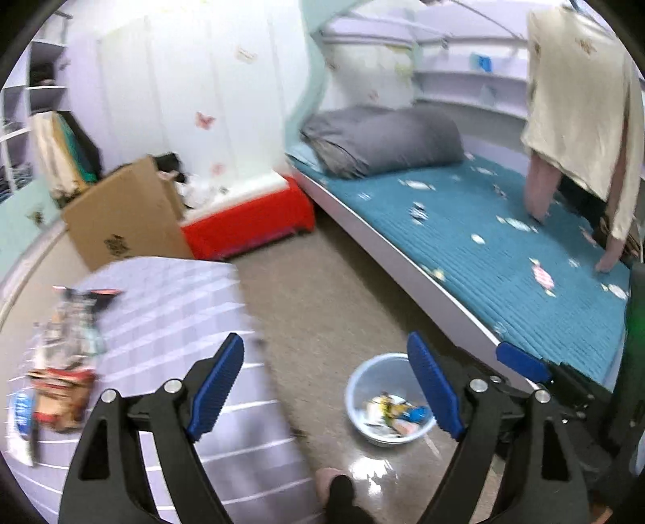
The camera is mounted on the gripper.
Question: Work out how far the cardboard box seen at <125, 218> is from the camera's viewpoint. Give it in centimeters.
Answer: 75.8

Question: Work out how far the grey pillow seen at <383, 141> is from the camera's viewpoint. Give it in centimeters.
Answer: 109.0

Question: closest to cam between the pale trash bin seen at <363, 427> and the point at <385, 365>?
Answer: pale trash bin seen at <363, 427>

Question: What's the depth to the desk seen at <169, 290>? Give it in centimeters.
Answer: 24.7

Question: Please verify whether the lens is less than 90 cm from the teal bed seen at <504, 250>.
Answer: Yes.

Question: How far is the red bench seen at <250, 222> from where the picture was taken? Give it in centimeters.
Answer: 138.9

